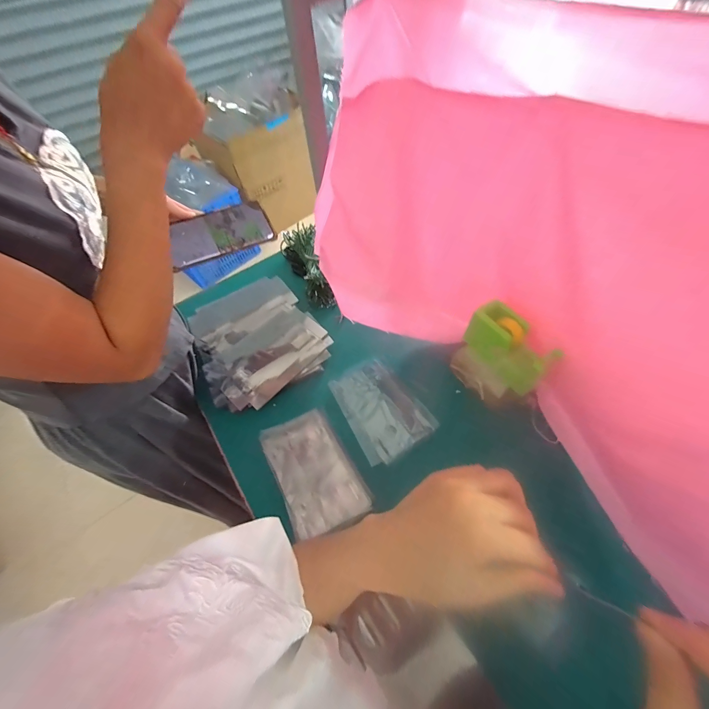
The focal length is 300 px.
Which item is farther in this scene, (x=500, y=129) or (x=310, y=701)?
(x=500, y=129)

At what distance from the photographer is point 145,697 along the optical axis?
151 mm

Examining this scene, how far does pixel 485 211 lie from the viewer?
46.3 centimetres

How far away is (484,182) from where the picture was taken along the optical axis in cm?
44.9

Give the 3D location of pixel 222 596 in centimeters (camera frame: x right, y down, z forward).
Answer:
(-10.0, 18.3, 22.5)

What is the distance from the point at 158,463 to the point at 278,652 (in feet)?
1.307

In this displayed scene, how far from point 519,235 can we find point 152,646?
572 millimetres

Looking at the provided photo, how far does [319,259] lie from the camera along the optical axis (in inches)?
23.55

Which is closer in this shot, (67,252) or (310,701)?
(310,701)

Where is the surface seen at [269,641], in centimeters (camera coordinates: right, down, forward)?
(-5.8, 19.6, 20.3)

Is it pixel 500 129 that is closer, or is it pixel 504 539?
pixel 504 539

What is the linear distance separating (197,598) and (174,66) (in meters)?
0.416

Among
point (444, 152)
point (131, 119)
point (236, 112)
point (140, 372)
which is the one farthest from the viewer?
point (236, 112)

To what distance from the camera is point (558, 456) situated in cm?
45.3

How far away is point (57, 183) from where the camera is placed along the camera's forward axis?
28.4cm

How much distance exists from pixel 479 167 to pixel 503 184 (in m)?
0.045

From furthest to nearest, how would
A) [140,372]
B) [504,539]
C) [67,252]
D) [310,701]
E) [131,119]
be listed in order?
[140,372], [67,252], [131,119], [310,701], [504,539]

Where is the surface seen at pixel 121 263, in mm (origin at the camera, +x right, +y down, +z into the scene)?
(-228, -89, 291)

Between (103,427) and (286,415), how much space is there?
0.255 meters

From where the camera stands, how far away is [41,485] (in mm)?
1312

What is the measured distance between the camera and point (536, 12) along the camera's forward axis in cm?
37.5

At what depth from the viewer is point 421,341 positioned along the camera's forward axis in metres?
0.551

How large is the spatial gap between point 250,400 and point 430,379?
0.319 m
